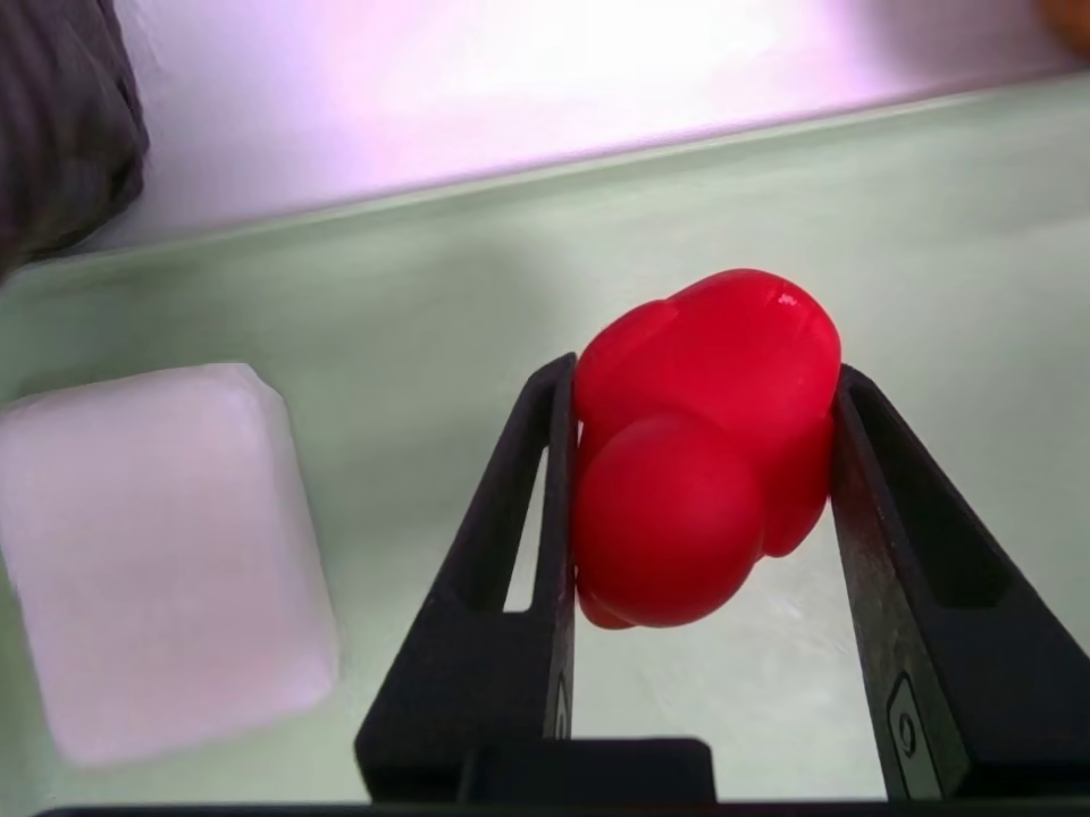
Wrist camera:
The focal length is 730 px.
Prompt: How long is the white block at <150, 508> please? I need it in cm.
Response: That's around 8.5 cm.

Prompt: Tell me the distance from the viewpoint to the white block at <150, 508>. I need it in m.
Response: Somewhere near 0.164 m.

